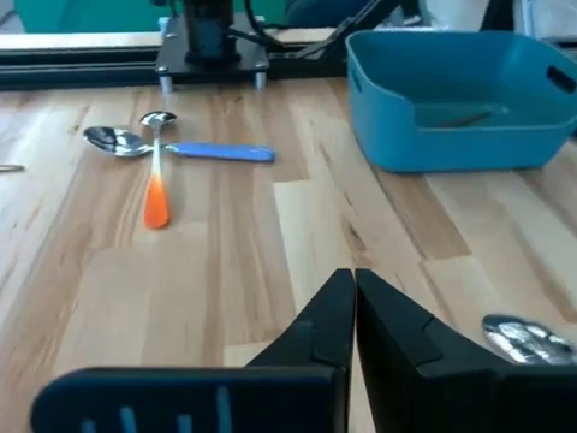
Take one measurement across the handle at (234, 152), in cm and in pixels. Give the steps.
True size ≈ 9.9 cm
Edge pixels: (166, 147), (274, 155)
Apparent size = √((274 - 166)² + (155 - 147)²) = 108 px
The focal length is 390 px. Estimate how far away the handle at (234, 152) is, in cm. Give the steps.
Depth = focal length × true size / apparent size = 390 × 9.9 / 108 = 35.8 cm
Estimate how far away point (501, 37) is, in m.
0.403
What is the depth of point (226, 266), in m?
0.262
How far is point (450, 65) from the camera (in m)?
0.420
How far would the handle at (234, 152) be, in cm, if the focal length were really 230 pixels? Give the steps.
Depth = focal length × true size / apparent size = 230 × 9.9 / 108 = 21.1 cm
